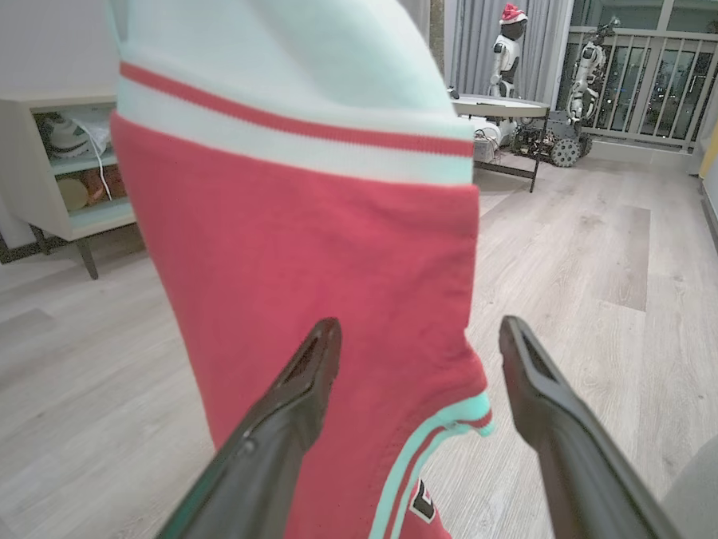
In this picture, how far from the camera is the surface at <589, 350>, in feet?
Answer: 3.1 ft
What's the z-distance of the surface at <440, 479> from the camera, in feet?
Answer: 2.2 ft
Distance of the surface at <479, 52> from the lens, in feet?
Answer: 10.6 ft
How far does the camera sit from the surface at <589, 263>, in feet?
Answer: 4.6 ft
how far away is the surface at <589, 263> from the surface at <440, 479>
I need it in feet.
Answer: 3.6 ft
